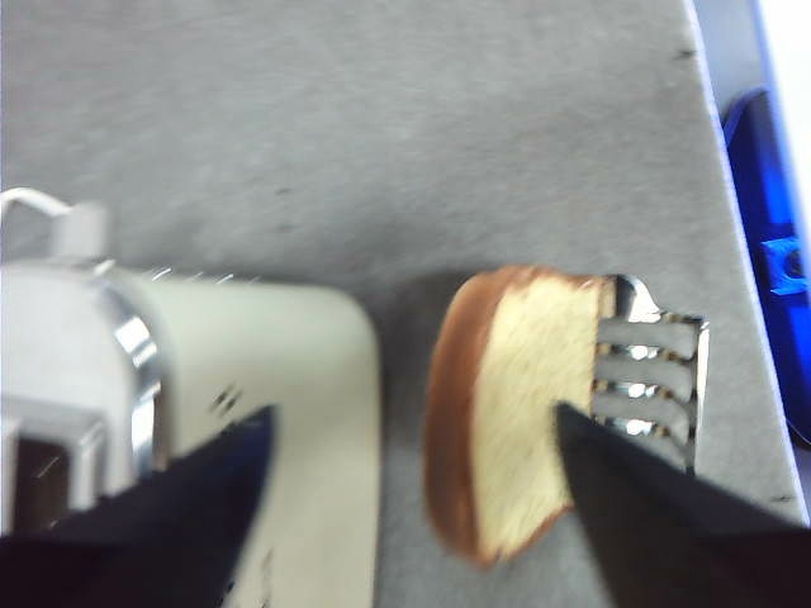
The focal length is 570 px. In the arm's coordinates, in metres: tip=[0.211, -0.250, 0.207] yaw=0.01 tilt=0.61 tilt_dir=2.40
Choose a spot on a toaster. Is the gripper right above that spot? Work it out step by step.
Toaster: pixel (280, 381)
Where the gripper would land: (414, 421)
Error right in the image ≈ -0.103 m
Error up in the image ≈ -0.001 m
Image right, in the arm's axes = (cos(yaw), sin(yaw)) = (cos(0.01), sin(0.01)) = (1.000, 0.010)
Image up, in the arm's axes = (-sin(yaw), cos(yaw)) = (-0.010, 1.000)
Move = error right × image right + error up × image up = -0.103 × (1.000, 0.010) + (-0.001) × (-0.010, 1.000) = (-0.103, -0.002) m
New position = tip + move = (0.211, -0.250) + (-0.103, -0.002) = (0.108, -0.252) m
Length of the move = √((-0.103)² + (-0.002)²) = 0.103 m
Lined up (within 0.02 m)? 0.103 ≥ 0.02, so no
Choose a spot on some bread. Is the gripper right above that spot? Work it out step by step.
Bread: pixel (518, 419)
Where the gripper would land: (414, 421)
Error right in the image ≈ -0.005 m (as if seen from straight overhead; perspective puts the point's pixel right of the landing spot)
Error up in the image ≈ -0.014 m
Image right, in the arm's axes = (cos(yaw), sin(yaw)) = (cos(0.01), sin(0.01)) = (1.000, 0.010)
Image up, in the arm's axes = (-sin(yaw), cos(yaw)) = (-0.010, 1.000)
Move = error right × image right + error up × image up = -0.005 × (1.000, 0.010) + (-0.014) × (-0.010, 1.000) = (-0.005, -0.014) m
New position = tip + move = (0.211, -0.250) + (-0.005, -0.014) = (0.206, -0.264) m
Length of the move = √((-0.005)² + (-0.014)²) = 0.015 m
Lined up (within 0.02 m)? 0.015 < 0.02, so yes
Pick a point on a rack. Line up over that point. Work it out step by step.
Rack: pixel (651, 367)
Where the gripper would land: (414, 421)
Error right in the image ≈ 0.033 m
Error up in the image ≈ 0.001 m
Image right, in the arm's axes = (cos(yaw), sin(yaw)) = (cos(0.01), sin(0.01)) = (1.000, 0.010)
Image up, in the arm's axes = (-sin(yaw), cos(yaw)) = (-0.010, 1.000)
Move = error right × image right + error up × image up = 0.033 × (1.000, 0.010) + 0.001 × (-0.010, 1.000) = (0.033, 0.001) m
New position = tip + move = (0.211, -0.250) + (0.033, 0.001) = (0.244, -0.249) m
Length of the move = √(0.033² + 0.001²) = 0.033 m
Lined up already (within 0.02 m)? 0.033 ≥ 0.02, so no
